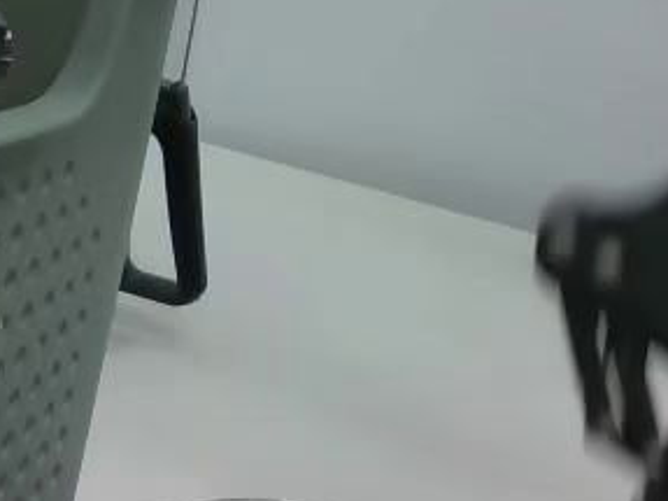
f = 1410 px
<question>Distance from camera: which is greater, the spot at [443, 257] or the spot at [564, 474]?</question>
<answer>spot at [443, 257]</answer>
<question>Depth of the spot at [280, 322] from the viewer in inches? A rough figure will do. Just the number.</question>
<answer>25</answer>
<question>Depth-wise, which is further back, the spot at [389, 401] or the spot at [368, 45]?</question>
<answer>spot at [368, 45]</answer>
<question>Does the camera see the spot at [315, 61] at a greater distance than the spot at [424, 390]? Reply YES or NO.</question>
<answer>YES</answer>
